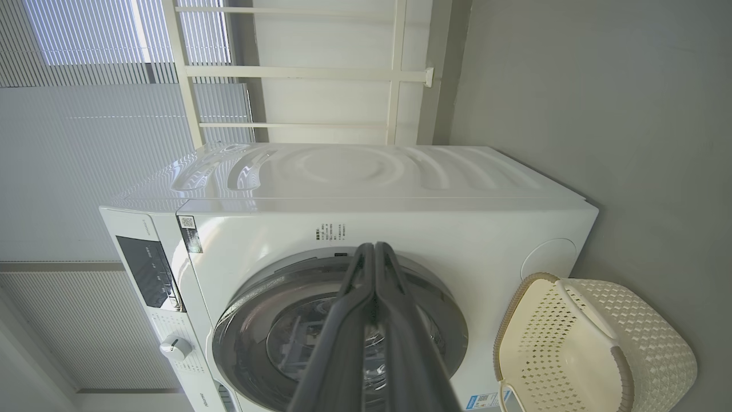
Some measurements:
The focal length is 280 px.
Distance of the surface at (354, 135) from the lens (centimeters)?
104.3
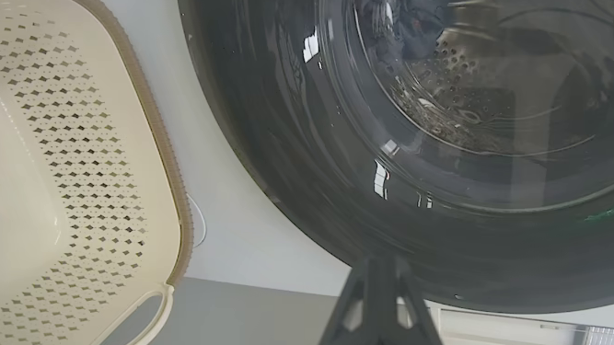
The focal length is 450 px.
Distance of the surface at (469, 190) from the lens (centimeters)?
37.0
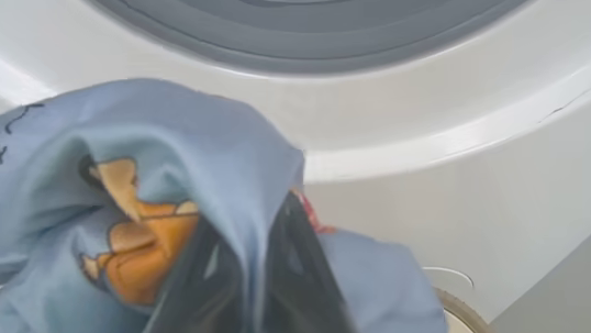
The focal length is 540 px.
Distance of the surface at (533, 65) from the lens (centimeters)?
31.0
